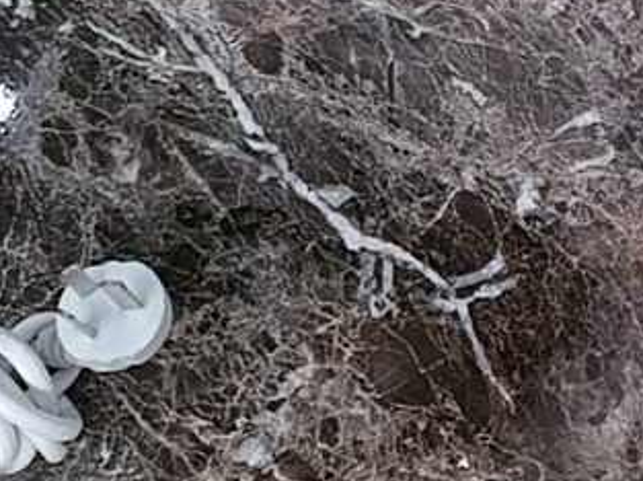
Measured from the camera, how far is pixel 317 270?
0.25 m

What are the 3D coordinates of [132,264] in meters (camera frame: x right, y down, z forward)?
(-0.057, 0.007, 0.207)

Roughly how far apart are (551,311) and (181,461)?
0.481 ft

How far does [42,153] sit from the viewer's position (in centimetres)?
24.3

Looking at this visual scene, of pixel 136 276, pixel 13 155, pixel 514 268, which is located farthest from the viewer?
pixel 514 268

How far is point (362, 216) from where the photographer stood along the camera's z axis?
25.6cm

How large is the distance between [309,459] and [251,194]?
97 millimetres

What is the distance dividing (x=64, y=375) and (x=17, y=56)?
123 mm

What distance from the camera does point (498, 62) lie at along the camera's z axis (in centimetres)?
27.1

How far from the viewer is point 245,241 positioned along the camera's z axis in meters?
0.25

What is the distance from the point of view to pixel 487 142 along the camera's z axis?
0.27m

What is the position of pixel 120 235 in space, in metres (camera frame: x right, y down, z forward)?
(-0.071, -0.001, 0.244)

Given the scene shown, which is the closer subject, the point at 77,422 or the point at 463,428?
the point at 77,422

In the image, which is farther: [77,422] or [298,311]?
[298,311]

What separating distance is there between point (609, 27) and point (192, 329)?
213mm

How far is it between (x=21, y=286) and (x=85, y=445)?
0.06 meters

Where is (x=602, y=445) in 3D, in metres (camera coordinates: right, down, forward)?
(0.113, 0.081, 0.259)

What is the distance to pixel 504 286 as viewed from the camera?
0.26 meters

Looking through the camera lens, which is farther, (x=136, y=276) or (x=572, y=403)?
(x=572, y=403)

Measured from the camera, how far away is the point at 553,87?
0.897ft

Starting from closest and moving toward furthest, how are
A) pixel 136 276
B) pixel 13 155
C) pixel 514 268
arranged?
pixel 136 276
pixel 13 155
pixel 514 268

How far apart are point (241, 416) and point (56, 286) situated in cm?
8.0

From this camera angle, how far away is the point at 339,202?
25.6cm
